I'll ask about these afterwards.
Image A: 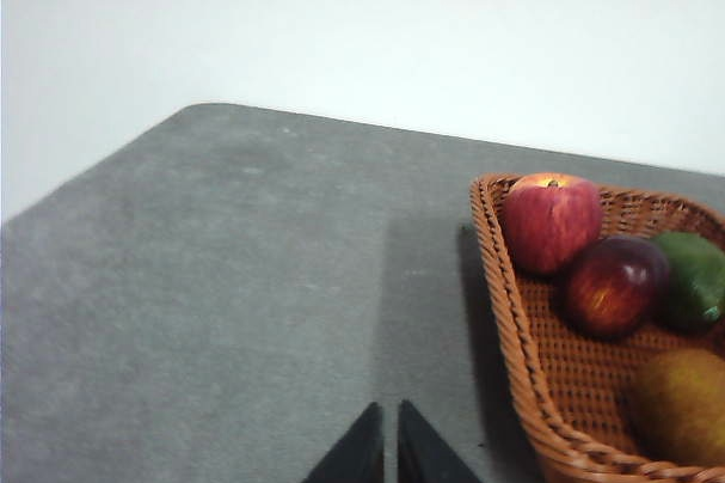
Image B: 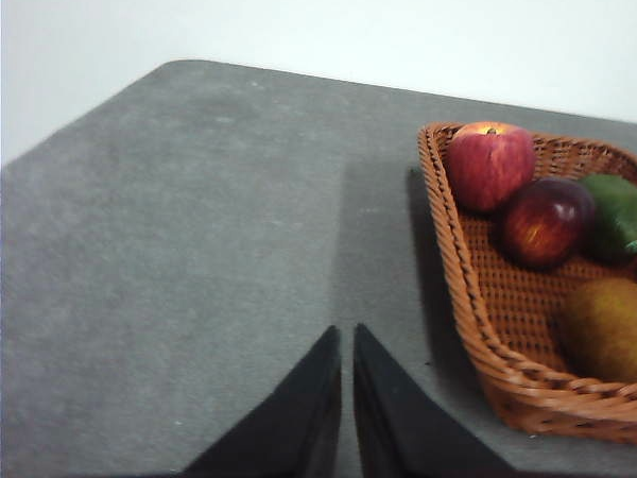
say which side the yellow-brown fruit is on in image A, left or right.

Right.

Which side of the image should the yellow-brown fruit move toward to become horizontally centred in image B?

Left.

